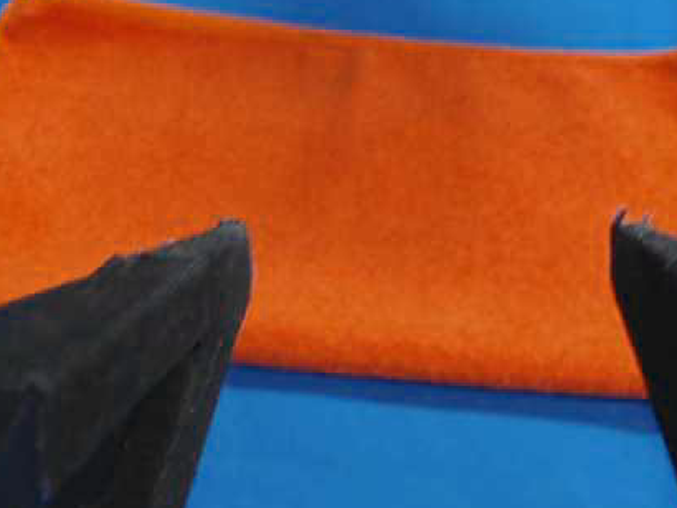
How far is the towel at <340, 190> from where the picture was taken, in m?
Its depth is about 0.36 m.
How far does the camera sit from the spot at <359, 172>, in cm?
That's 36 cm.
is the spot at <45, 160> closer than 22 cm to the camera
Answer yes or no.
no
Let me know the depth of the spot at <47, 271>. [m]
It's roughly 0.35 m from the lens.
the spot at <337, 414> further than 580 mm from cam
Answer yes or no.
no
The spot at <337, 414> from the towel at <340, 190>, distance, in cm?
~8 cm
